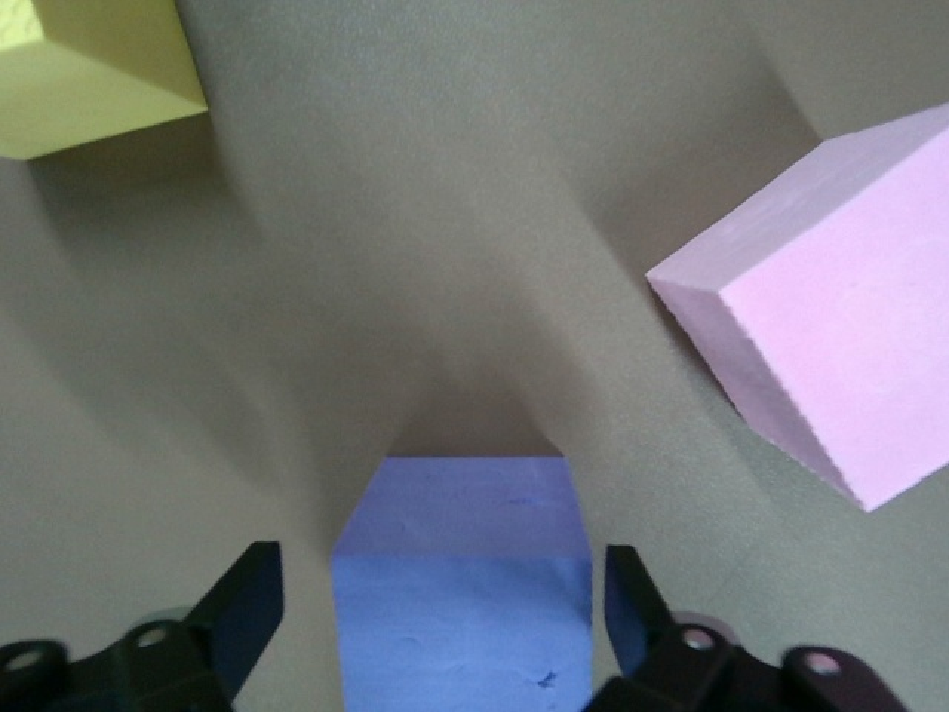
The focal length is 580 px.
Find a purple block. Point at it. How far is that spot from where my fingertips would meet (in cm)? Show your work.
Where the fingertips would meet: at (443, 579), depth ~ 16.4 cm
Purple block: at (460, 519), depth ~ 14.4 cm
Ahead = object depth - fingertip depth = 14.4 - 16.4 = -2.0 cm
Right of the fingertips ~ 0.6 cm
Down from the fingertips ~ -2.3 cm
Distance = sqrt(ahead**2 + right**2 + down**2) = sqrt((-2.0)**2 + 0.6**2 + (-2.3)**2) = 3.1 cm
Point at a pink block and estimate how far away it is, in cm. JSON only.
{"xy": [831, 341], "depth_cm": 11.5}
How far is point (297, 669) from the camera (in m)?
0.20
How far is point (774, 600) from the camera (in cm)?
19.2
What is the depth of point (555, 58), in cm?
16.1
